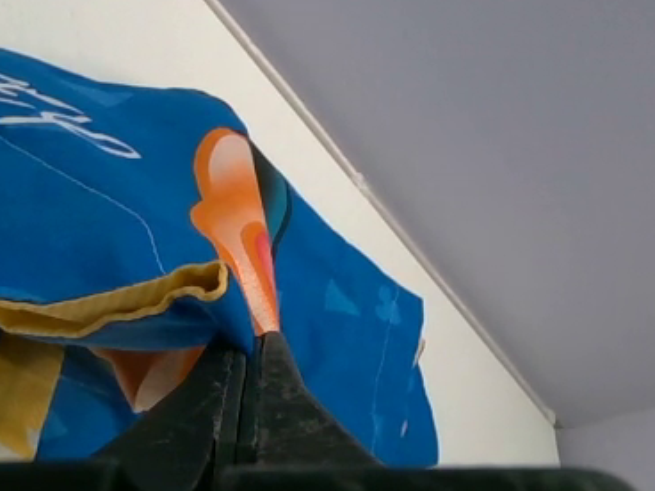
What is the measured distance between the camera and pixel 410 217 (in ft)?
2.447

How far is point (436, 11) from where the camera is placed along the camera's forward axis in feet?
1.907

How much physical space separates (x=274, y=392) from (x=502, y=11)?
54.1 cm

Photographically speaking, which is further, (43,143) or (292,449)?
(43,143)

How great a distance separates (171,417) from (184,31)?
0.457m

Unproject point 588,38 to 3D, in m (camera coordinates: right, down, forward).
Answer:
(0.215, -0.171, 0.594)

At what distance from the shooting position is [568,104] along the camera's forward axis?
639mm

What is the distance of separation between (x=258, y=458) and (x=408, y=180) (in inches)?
25.28

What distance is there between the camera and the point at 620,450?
966mm

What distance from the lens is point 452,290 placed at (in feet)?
2.709

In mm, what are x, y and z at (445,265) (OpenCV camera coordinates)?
(133, 24, 798)

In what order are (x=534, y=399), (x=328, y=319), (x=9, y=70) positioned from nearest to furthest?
1. (x=9, y=70)
2. (x=328, y=319)
3. (x=534, y=399)

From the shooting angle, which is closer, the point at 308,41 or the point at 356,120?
the point at 308,41

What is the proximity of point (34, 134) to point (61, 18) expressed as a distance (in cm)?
21.7

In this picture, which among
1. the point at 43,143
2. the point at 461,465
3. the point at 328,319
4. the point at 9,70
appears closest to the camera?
the point at 43,143

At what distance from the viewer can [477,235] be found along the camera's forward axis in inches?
29.96

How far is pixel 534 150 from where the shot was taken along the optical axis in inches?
26.70

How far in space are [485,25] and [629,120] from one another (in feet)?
0.555

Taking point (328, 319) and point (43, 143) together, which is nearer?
point (43, 143)

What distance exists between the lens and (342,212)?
0.623m

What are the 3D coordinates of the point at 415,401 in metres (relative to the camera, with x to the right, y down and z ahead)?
(0.076, 0.135, 0.605)

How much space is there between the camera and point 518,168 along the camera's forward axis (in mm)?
693

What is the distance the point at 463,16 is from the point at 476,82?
0.213 ft
